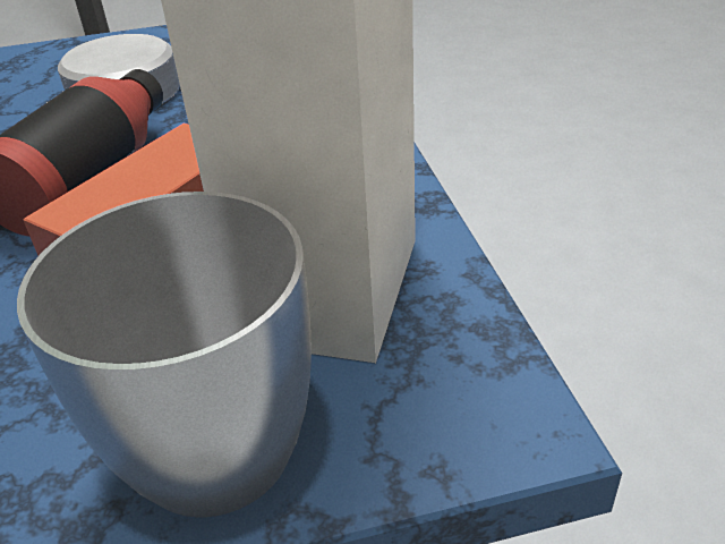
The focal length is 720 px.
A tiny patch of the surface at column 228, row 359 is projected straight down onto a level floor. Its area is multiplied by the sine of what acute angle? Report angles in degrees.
0°
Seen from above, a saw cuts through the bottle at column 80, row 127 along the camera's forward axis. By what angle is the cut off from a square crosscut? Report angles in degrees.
71°
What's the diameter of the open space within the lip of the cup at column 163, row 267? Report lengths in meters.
0.086 metres
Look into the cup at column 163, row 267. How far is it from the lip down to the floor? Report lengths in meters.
0.092 metres
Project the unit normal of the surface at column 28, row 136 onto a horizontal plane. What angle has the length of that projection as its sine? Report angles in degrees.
17°
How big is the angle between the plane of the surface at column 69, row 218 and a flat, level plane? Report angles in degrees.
0°
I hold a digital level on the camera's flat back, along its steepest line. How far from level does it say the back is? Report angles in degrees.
51°
